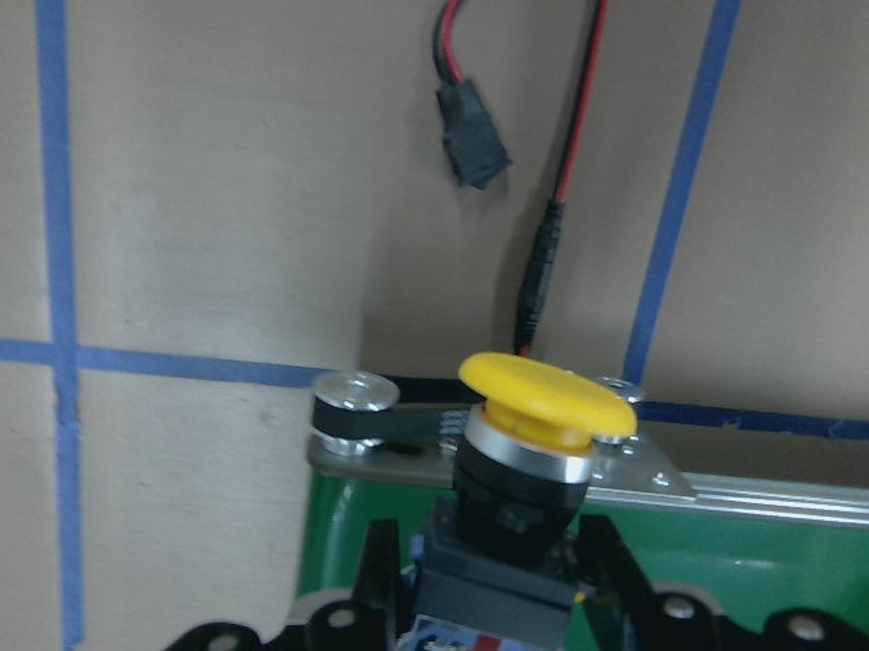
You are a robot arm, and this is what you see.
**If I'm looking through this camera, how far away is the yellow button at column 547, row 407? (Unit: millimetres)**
Its depth is about 141 mm.

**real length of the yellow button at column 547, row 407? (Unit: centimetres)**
About 4.2 cm, I think.

